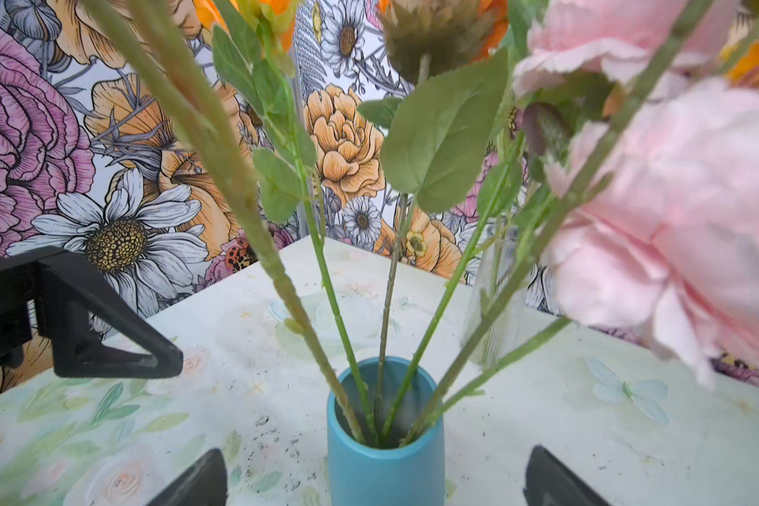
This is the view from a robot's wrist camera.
> Would the gripper still be short of the blue vase after advancing 7cm in the direction it points?
No
> Would the gripper still be short of the stem near column 655, row 71 after advancing 1cm in the direction it points?
Yes
> left or right of the jaws: the pale pink flower near column 689, row 255
right
> How should I move — left/right, up/down — so the gripper aims at the blue vase? I need it in centimeters. Leave out the unit. Count right and down as positive.
0, 8
> What lateral and vertical jog brings the TCP onto the line toward the stem near column 655, row 71? I need it in centimeters. Leave out the unit. Use signs: + is right and down.
6, -10
> Tell me the distance from the viewpoint to the pale pink flower near column 689, row 255. I need it in centimeters. Leave out the unit.
7
